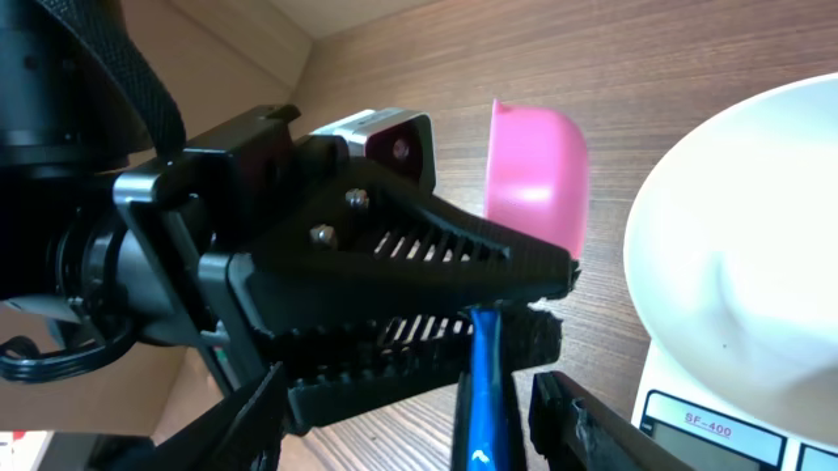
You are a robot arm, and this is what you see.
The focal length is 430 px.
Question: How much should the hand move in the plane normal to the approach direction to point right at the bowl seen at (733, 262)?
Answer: 19.1 cm to the right, 4.9 cm down

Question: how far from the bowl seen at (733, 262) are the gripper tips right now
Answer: 25.0 cm

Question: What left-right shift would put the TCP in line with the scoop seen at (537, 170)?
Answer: 3.7 cm to the right

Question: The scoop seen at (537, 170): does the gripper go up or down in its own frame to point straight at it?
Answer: up

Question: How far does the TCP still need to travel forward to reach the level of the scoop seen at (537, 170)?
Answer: 5.2 cm

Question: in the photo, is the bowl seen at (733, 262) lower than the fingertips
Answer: no

